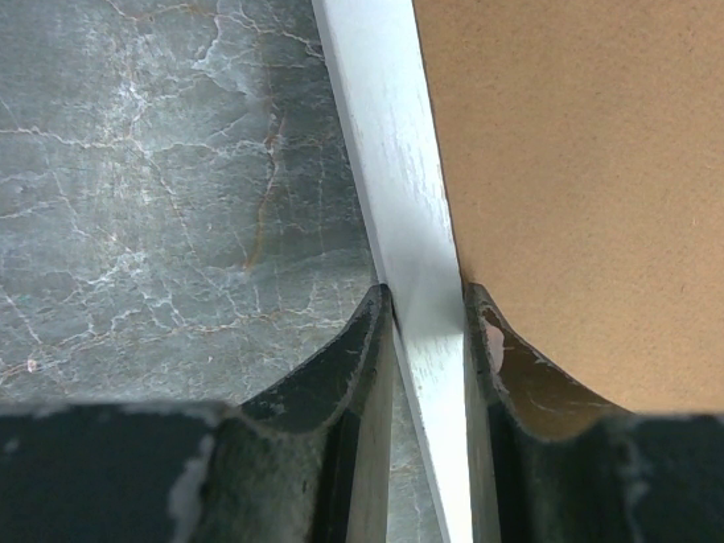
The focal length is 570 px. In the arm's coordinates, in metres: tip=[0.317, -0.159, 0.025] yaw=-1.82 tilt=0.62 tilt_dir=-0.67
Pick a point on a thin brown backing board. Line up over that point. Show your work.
Thin brown backing board: pixel (706, 68)
Spot straight below the gripper: (426, 294)
Error right in the image ≈ 0.076 m
Error up in the image ≈ 0.058 m
Image right, in the arm's axes = (cos(yaw), sin(yaw)) = (cos(-1.82), sin(-1.82)) = (-0.247, -0.969)
Image up, in the arm's axes = (-sin(yaw), cos(yaw)) = (0.969, -0.247)
Move = error right × image right + error up × image up = 0.076 × (-0.247, -0.969) + 0.058 × (0.969, -0.247) = (0.037, -0.088) m
New position = tip + move = (0.317, -0.159) + (0.037, -0.088) = (0.354, -0.247) m
Distance to move = √(0.037² + (-0.088)²) = 0.095 m
Lined up already (within 0.02 m)? 0.095 ≥ 0.02, so no
